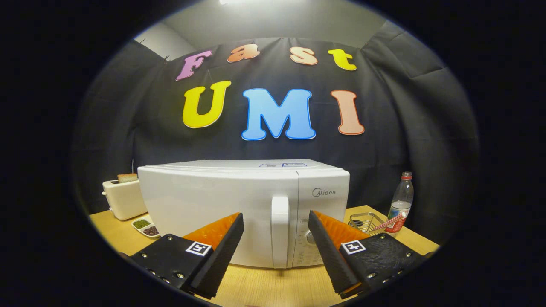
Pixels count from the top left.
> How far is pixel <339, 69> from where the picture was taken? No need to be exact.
64 cm
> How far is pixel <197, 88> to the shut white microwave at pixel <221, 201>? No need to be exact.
83 cm
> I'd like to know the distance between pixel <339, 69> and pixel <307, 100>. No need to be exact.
41 cm
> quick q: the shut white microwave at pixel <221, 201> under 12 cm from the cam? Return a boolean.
False
